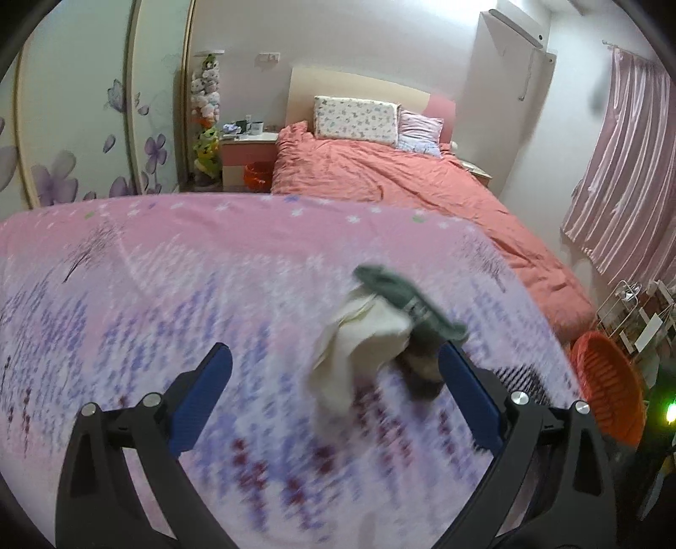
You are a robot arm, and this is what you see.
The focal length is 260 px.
How far is pixel (x=337, y=80) to pixel (x=214, y=259) (cm)? Number only.
=> 200.7
How far is pixel (x=293, y=301) from me, looking through this camera (cm)? Number only.
=> 23.3
Can you see whether pixel (x=214, y=259) or pixel (x=315, y=373) is farther from the camera?
=> pixel (x=214, y=259)
